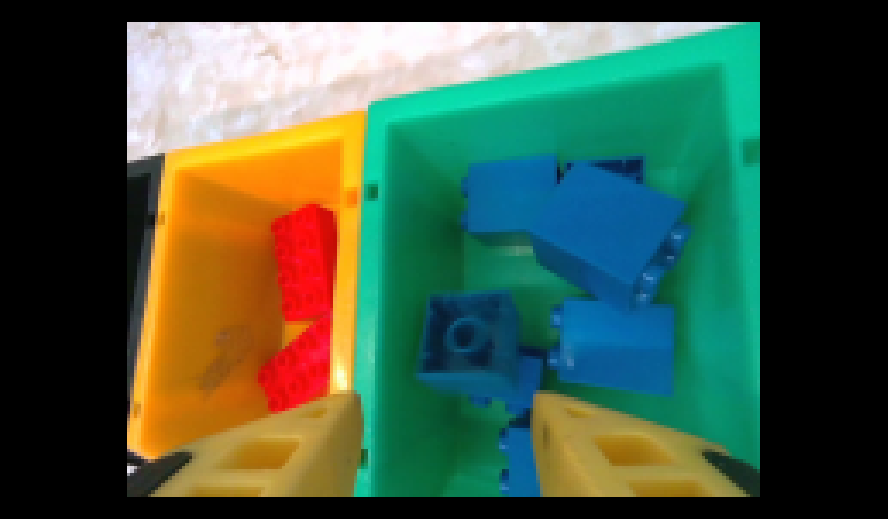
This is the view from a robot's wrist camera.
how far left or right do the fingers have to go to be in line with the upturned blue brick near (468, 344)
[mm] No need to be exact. right 8 millimeters
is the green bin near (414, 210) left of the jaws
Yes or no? yes
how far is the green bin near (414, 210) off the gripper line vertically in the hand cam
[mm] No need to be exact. up 25 millimeters
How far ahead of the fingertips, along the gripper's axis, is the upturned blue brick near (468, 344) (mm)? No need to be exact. approx. 43 millimeters
